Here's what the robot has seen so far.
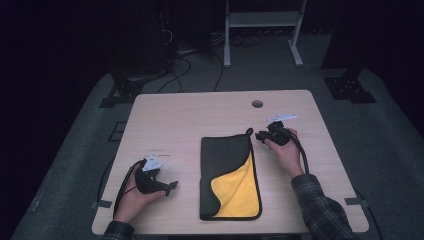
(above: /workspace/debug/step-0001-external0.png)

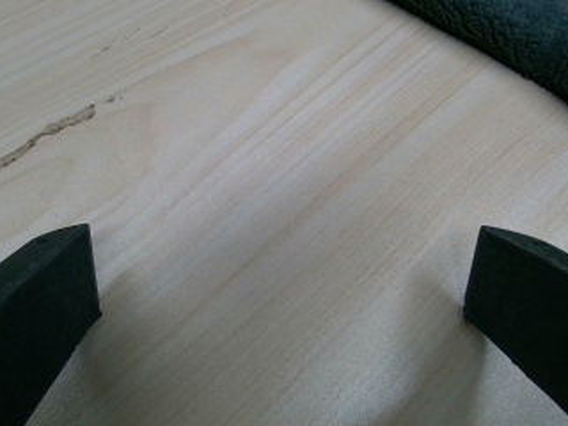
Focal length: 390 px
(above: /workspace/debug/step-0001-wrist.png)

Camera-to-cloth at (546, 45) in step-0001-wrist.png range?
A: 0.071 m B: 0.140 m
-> B
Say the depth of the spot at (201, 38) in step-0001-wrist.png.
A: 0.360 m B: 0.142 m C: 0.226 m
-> B
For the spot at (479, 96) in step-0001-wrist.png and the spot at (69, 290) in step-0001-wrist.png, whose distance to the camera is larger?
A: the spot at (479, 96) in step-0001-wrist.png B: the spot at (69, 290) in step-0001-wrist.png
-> A
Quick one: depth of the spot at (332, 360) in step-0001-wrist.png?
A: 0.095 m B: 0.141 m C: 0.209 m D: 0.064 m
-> A
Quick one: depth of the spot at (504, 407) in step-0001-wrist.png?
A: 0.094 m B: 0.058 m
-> A
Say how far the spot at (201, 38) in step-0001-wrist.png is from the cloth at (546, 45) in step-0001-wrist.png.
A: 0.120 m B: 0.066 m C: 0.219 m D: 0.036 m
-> A
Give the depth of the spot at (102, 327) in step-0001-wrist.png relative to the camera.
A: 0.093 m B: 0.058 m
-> A
